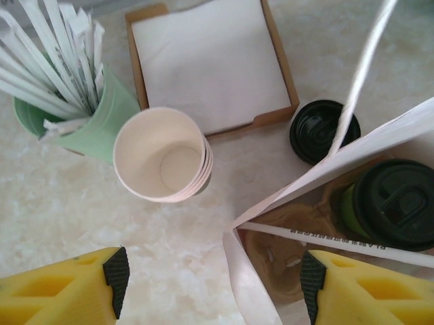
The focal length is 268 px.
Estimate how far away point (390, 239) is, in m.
0.245
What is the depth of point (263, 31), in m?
0.394
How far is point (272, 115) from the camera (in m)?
0.360
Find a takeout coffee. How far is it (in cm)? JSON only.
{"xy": [392, 204], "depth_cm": 24.4}
